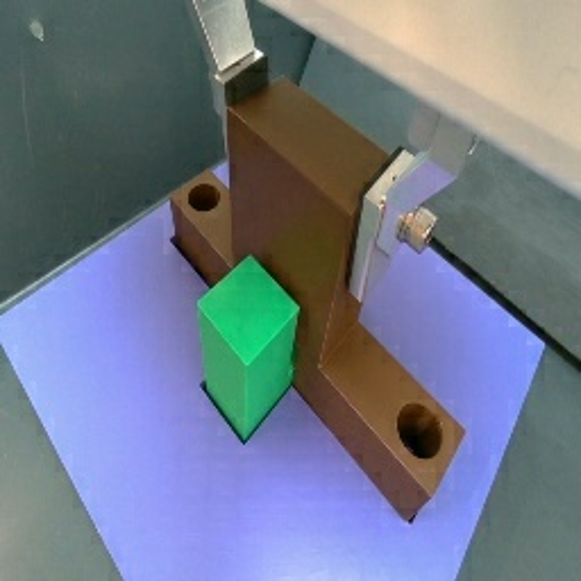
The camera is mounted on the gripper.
Q1. Taking depth into account, what's the distance between the spot at 214,554 and the spot at 523,482?
A1. 20.8 cm

Q2. Along the optical axis, what's the offset from the spot at 273,125 to the spot at 105,271?
A2. 8.3 cm

Q3. Work out how far the spot at 436,470 is from the camera's viewpoint.
A3. 14.5 cm

Q4. How far does the spot at 523,482 lie from the point of view of this shot?
A4. 23.4 cm

Q5. What's the camera's distance to the spot at 495,554?
A5. 21.0 cm

Q6. dist the spot at 436,470 to the spot at 105,271?
A6. 19.4 cm

